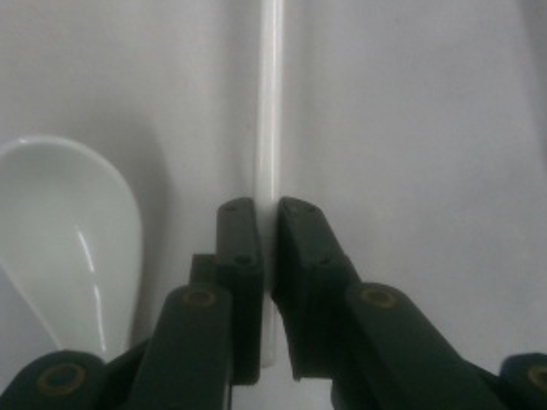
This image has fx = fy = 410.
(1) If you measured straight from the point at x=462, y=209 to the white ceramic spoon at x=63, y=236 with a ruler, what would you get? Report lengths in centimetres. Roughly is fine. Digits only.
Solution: 12
